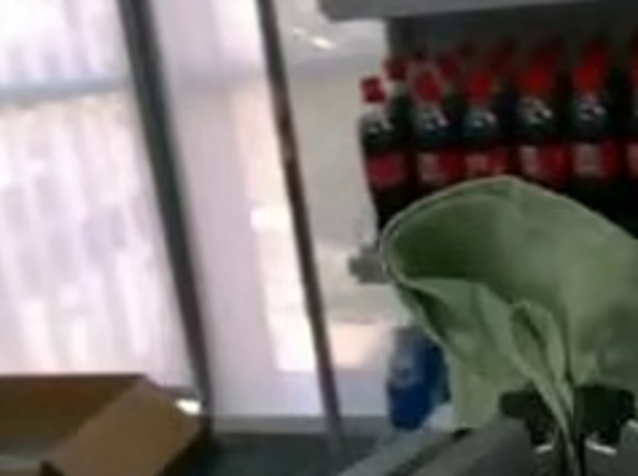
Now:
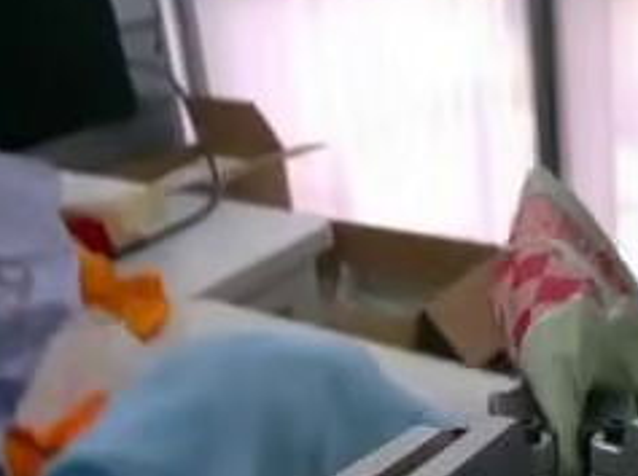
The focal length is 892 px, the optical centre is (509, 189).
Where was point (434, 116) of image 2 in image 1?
[51, 246]
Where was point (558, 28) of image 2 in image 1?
[173, 140]
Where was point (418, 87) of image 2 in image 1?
[28, 216]
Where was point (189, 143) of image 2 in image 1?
out of view
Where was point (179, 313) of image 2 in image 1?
out of view
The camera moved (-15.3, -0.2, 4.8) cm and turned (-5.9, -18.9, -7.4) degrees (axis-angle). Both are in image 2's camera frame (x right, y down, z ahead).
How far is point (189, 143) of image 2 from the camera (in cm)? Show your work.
Match in image 1: out of view, so can't triangulate
Estimated depth ~ 266.8 cm
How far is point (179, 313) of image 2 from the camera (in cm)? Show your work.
Match in image 1: out of view, so can't triangulate
Estimated depth ~ 69.6 cm
